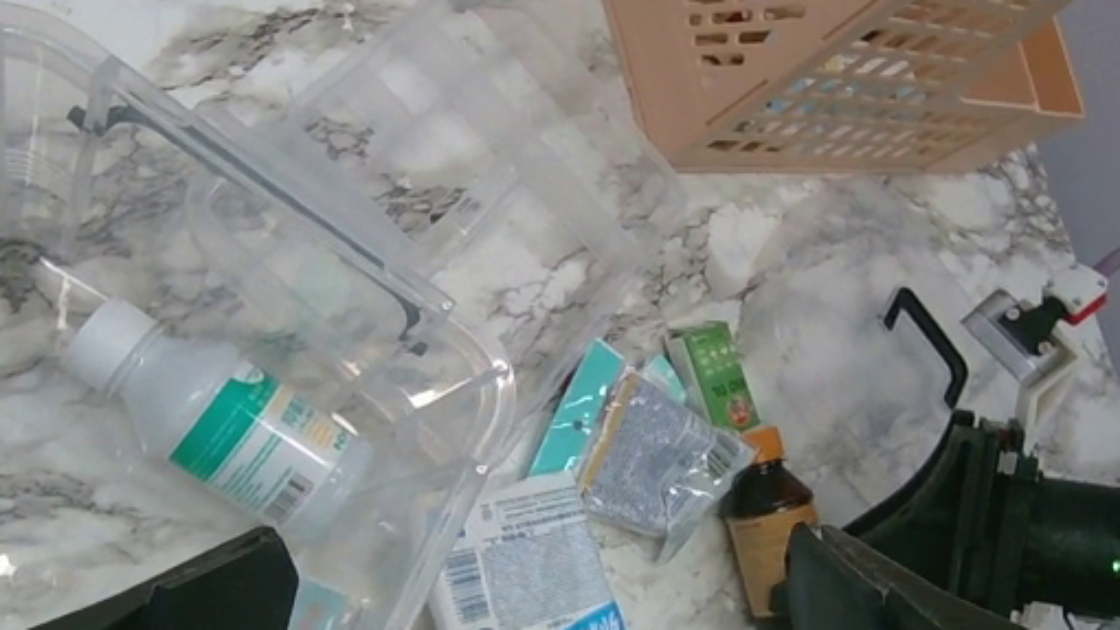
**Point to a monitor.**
I don't see any monitor in this image.

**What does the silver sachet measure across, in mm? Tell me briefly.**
65 mm wide.

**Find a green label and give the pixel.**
(220, 426)

